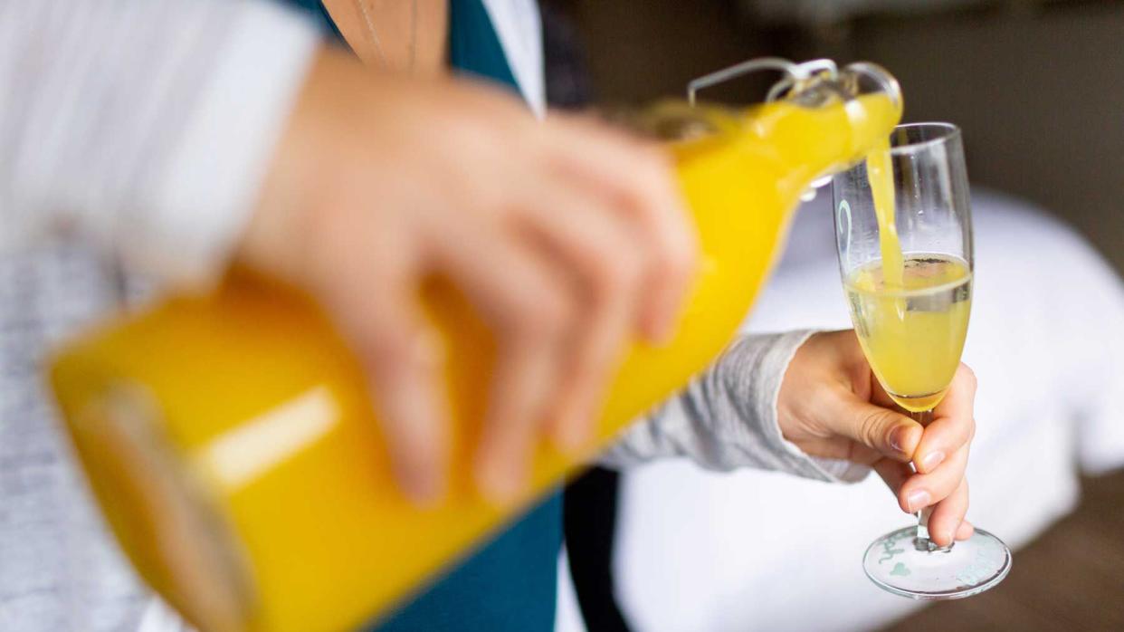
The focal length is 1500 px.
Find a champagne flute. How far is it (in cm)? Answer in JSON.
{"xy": [914, 323], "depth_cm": 61.2}
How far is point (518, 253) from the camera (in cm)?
38.9
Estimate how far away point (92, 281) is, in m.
0.62
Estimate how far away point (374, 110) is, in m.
0.39
